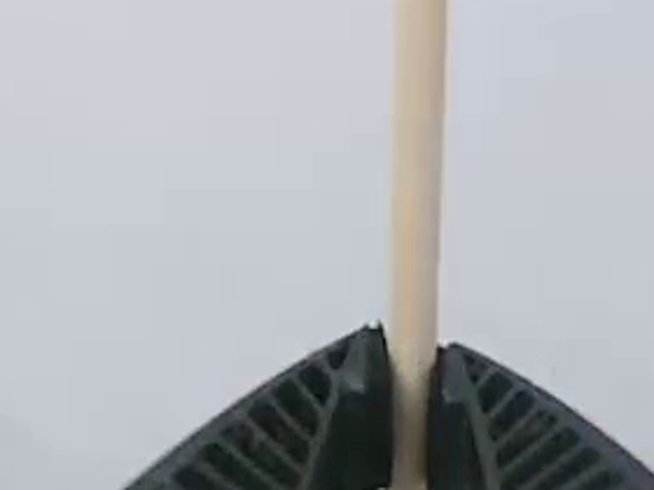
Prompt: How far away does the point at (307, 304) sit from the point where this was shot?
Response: 0.474 m

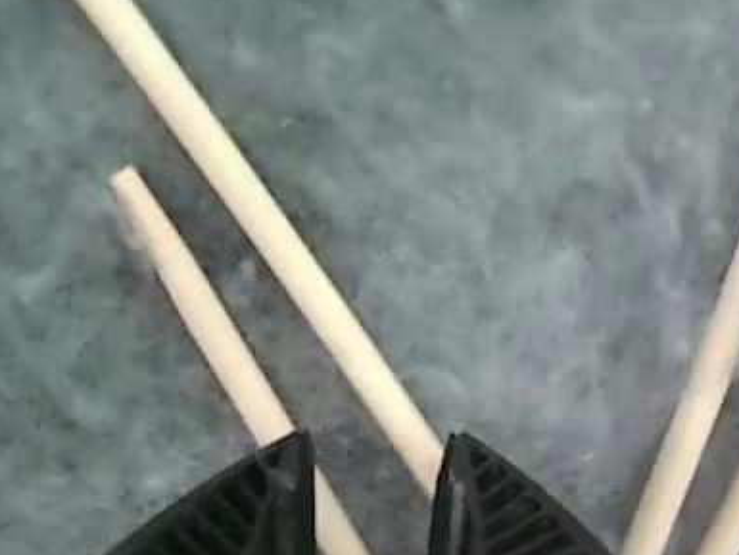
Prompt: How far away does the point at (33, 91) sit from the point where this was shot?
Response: 0.127 m

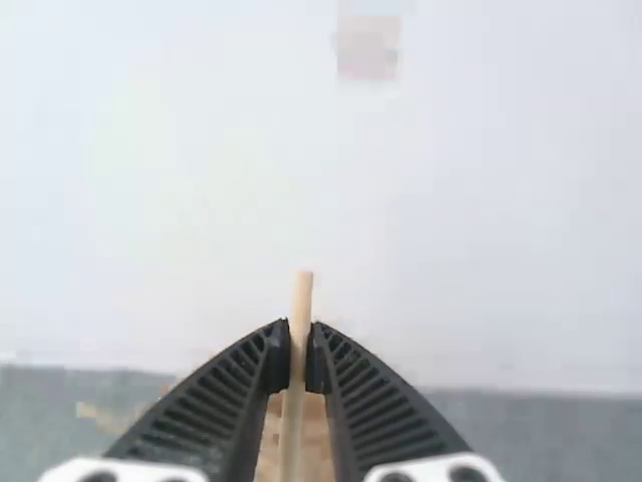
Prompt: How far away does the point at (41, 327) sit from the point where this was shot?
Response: 0.580 m

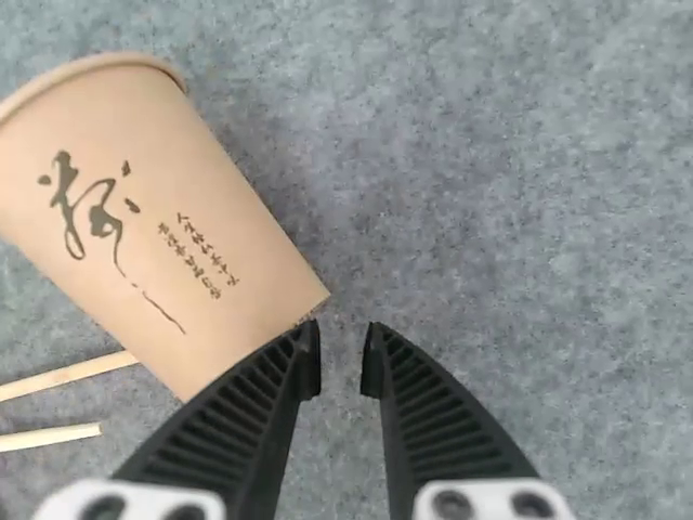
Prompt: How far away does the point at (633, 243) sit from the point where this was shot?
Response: 0.170 m

